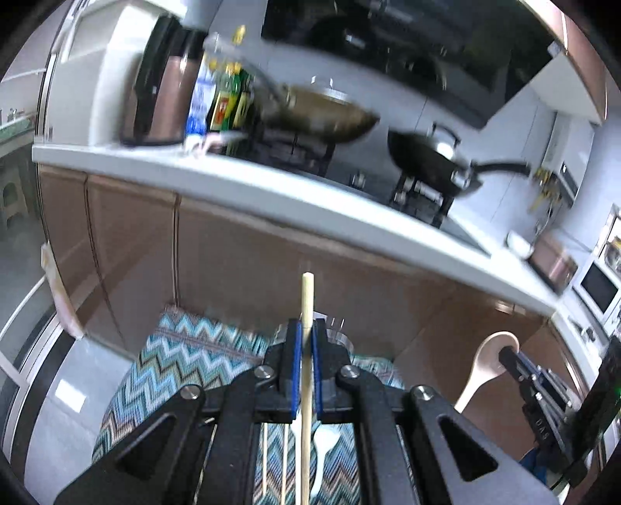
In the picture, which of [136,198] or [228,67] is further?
[228,67]

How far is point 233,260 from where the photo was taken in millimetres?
410

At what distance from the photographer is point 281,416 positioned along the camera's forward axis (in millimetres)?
64

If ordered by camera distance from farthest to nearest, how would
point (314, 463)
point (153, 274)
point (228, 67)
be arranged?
point (228, 67)
point (153, 274)
point (314, 463)

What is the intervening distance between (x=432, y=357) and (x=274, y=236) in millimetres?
565

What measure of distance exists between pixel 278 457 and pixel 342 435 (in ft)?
0.453

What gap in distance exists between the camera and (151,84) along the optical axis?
247 millimetres

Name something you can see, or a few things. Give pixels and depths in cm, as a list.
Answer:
- pale wooden chopstick (306, 311): 11.9 cm
- zigzag-patterned cloth (187, 357): 40.8 cm
- white spoon (324, 447): 34.0 cm

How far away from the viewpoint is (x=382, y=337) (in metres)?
0.524

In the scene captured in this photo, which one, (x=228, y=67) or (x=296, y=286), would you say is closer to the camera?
(x=296, y=286)

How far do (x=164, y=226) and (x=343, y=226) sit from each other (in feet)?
1.030

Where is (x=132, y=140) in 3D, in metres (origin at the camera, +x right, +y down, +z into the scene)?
(-0.327, -0.227, 0.312)

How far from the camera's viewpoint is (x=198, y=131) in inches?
19.44

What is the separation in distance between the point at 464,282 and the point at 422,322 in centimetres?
14.0

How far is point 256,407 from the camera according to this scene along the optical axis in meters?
0.063

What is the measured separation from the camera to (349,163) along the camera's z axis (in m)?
0.848

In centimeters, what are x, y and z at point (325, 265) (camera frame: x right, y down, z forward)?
(3.1, 0.8, 40.9)

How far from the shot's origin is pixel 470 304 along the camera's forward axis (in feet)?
1.518
